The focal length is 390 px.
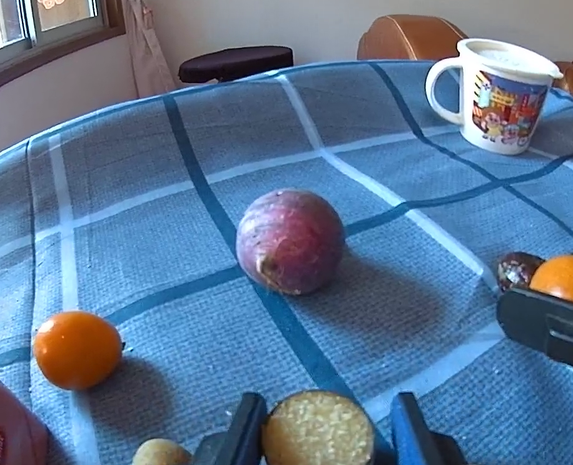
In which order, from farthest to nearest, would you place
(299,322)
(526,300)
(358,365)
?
1. (299,322)
2. (358,365)
3. (526,300)

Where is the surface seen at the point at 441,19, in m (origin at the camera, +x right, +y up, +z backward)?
(0.563, 0.870, -1.251)

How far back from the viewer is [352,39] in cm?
214.7

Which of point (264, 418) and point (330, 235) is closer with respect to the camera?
point (264, 418)

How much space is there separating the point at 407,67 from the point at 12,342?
0.431 metres

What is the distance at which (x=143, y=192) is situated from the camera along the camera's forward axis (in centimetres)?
27.4

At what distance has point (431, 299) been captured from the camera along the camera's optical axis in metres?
0.177

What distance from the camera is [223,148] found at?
30.7 centimetres

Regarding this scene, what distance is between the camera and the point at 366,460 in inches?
3.54

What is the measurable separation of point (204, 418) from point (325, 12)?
2.420m

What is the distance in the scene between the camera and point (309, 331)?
168mm

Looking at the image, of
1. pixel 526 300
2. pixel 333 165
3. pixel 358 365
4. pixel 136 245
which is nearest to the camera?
pixel 526 300

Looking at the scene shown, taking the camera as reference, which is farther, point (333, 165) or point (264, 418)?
point (333, 165)

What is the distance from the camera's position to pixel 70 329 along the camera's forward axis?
14.1 cm

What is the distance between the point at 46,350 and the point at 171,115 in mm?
227

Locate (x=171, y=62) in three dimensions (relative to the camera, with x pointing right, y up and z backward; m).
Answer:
(-0.767, 1.144, -2.272)

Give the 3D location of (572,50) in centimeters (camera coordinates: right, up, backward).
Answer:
(185.5, 138.7, -186.4)

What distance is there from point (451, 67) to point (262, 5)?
2.178m

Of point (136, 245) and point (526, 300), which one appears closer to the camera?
point (526, 300)

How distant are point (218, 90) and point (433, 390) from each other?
296 millimetres

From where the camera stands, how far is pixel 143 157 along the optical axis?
0.291 m

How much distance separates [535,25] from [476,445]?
2732 mm

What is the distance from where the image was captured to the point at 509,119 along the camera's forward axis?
0.983ft
